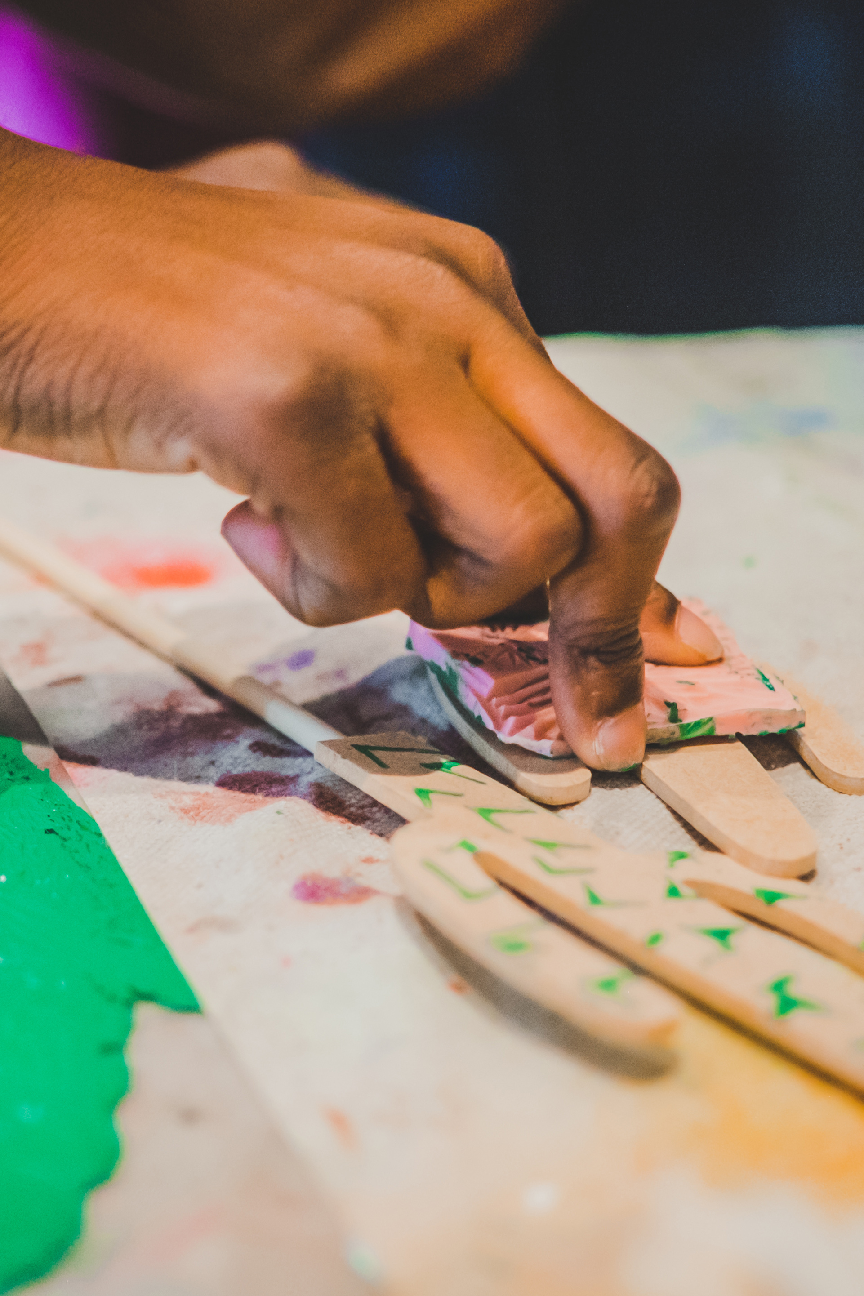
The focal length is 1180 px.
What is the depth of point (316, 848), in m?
0.198
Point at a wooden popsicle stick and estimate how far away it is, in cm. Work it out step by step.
Pixel: (526, 944)
Endpoints: (394, 848), (666, 1039)
Size in the image = √((666 - 394)² + (1039 - 848)²) = 332 px
Actual size ≈ 4.5 cm
Distance = focal length · actual size / size in the image = 1180 · 4.5 / 332 = 16.0 cm
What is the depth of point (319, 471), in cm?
17.6
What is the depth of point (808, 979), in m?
0.160
